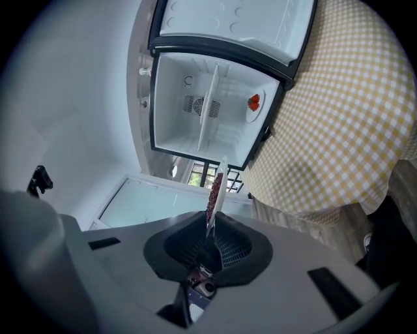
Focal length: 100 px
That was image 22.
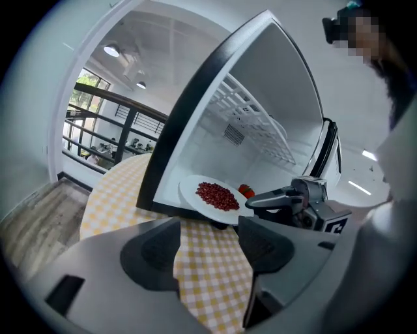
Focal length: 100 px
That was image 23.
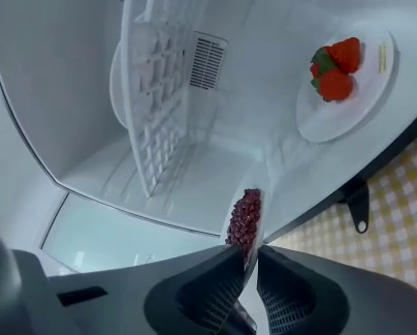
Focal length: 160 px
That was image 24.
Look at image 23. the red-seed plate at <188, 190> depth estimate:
18.3cm
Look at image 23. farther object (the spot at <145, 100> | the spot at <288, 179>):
The spot at <145, 100>
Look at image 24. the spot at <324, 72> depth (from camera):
12.0cm
